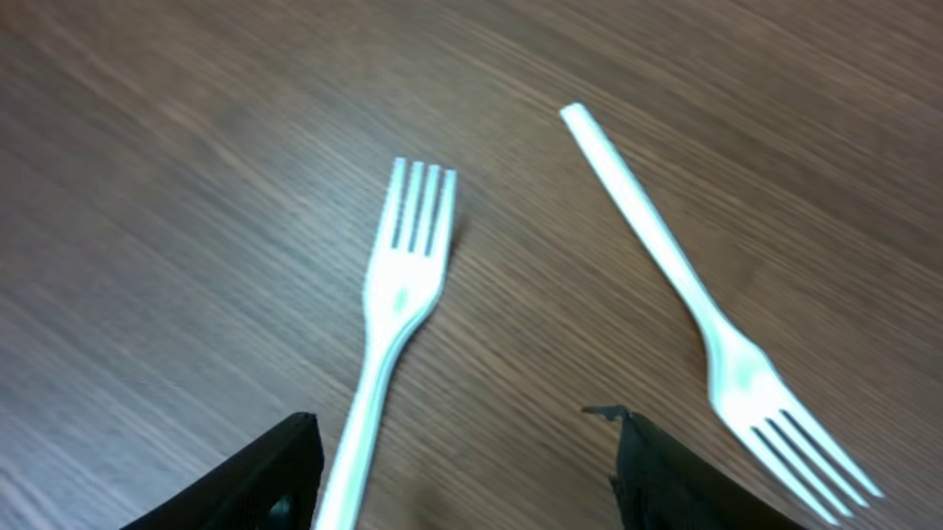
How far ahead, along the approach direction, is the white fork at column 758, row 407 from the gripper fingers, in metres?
0.060 metres
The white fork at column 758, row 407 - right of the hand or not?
yes
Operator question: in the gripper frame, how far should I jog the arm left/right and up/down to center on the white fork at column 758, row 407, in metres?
0.103 metres to the right and 0.048 metres down
